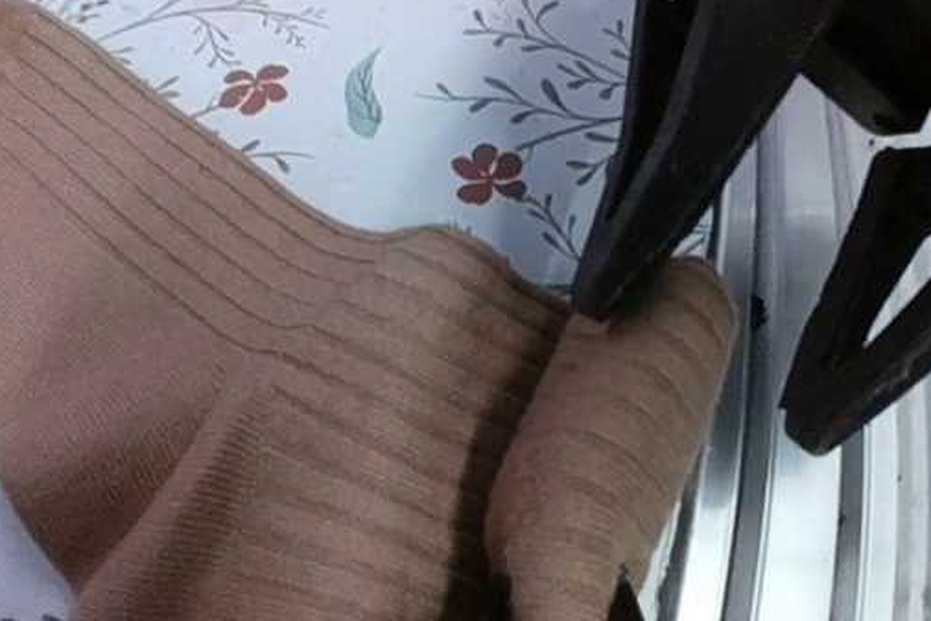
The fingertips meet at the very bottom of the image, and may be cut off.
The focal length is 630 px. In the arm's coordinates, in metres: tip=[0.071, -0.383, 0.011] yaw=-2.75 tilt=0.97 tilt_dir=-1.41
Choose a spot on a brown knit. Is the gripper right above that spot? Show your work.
Brown knit: at (253, 406)
Where the gripper would land: (542, 605)
Gap right in the image ~ -0.053 m
Gap up in the image ~ 0.029 m
Image right, in the arm's axes = (cos(yaw), sin(yaw)) = (cos(-2.75), sin(-2.75)) = (-0.924, -0.382)
Image up, in the arm's axes = (-sin(yaw), cos(yaw)) = (0.382, -0.924)
Move = gap right * image right + gap up * image up = -0.053 * (-0.924, -0.382) + 0.029 * (0.382, -0.924) = (0.060, -0.007) m
Target = tip + move = (0.071, -0.383) + (0.060, -0.007) = (0.131, -0.390) m
Distance to move = sqrt(0.060**2 + (-0.007)**2) = 0.060 m
Lined up (within 0.02 m)? 0.060 >= 0.02, so no
